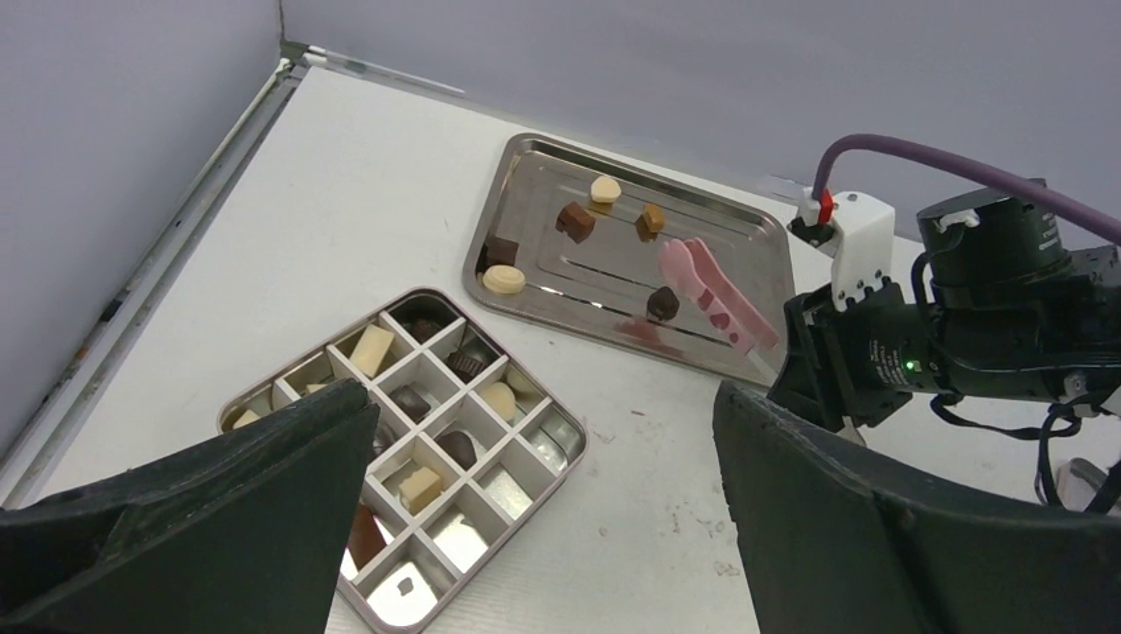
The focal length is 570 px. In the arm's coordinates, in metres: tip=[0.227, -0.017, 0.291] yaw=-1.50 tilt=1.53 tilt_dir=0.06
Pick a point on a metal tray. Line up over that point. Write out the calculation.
Metal tray: pixel (594, 278)
Where the gripper would land: (430, 597)
Gap right in the picture ≈ 0.119 m
Gap up in the picture ≈ 0.303 m
Picture right, in the arm's axes = (cos(yaw), sin(yaw)) = (cos(-1.50), sin(-1.50)) = (0.071, -0.997)
Picture up, in the arm's axes = (-sin(yaw), cos(yaw)) = (0.997, 0.071)
Move = gap right * picture right + gap up * picture up = 0.119 * (0.071, -0.997) + 0.303 * (0.997, 0.071) = (0.311, -0.097) m
Target = tip + move = (0.227, -0.017) + (0.311, -0.097) = (0.538, -0.114) m
Length of the move = sqrt(0.311^2 + (-0.097)^2) = 0.326 m
Already lined up (within 0.02 m)? 0.326 >= 0.02, so no
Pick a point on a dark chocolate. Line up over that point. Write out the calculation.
Dark chocolate: pixel (406, 399)
Where the gripper would land: (430, 597)
Gap right in the picture ≈ -0.038 m
Gap up in the picture ≈ 0.125 m
Picture right, in the arm's axes = (cos(yaw), sin(yaw)) = (cos(-1.50), sin(-1.50)) = (0.071, -0.997)
Picture up, in the arm's axes = (-sin(yaw), cos(yaw)) = (0.997, 0.071)
Move = gap right * picture right + gap up * picture up = -0.038 * (0.071, -0.997) + 0.125 * (0.997, 0.071) = (0.122, 0.047) m
Target = tip + move = (0.227, -0.017) + (0.122, 0.047) = (0.349, 0.030) m
Length of the move = sqrt(0.122^2 + 0.047^2) = 0.131 m
Already lined up (within 0.02 m)? 0.131 >= 0.02, so no
